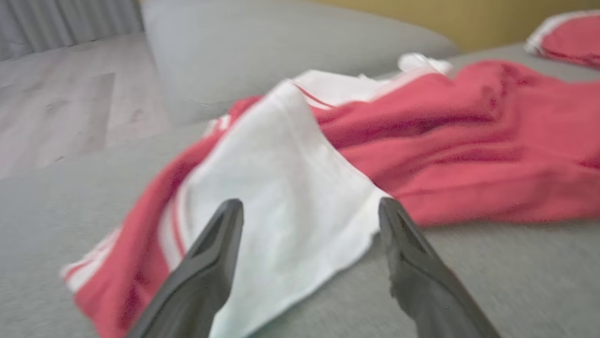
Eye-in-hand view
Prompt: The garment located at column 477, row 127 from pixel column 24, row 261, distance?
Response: approximately 0.28 metres

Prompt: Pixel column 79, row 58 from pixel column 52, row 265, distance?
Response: approximately 2.78 metres

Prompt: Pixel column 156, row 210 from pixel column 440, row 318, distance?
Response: approximately 0.13 metres

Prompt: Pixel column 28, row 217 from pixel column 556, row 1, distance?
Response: approximately 0.83 metres

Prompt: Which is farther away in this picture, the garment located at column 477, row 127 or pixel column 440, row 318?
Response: the garment located at column 477, row 127

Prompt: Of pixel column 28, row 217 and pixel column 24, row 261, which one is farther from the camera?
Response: pixel column 28, row 217

